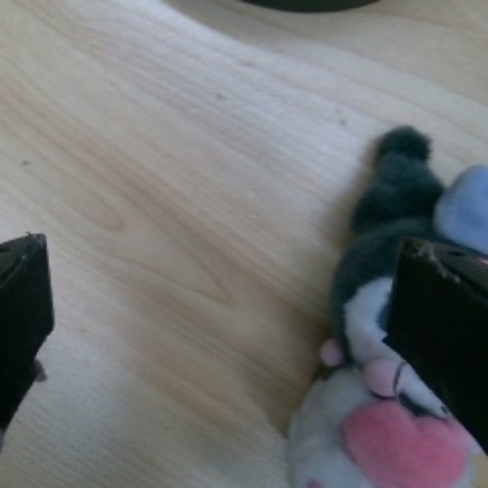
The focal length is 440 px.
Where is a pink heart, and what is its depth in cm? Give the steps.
Location: (409, 450)
Edges: (346, 444), (466, 444)
Size in the image = 466 - 346 = 120 px
Actual size: about 3.1 cm
Distance = focal length * actual size / size in the image = 440 * 3.1 / 120 = 11.4 cm
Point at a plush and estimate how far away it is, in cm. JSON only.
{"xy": [375, 434], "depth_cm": 11.6}
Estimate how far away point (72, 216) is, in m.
0.17
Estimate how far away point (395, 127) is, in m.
0.17
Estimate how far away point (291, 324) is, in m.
0.17
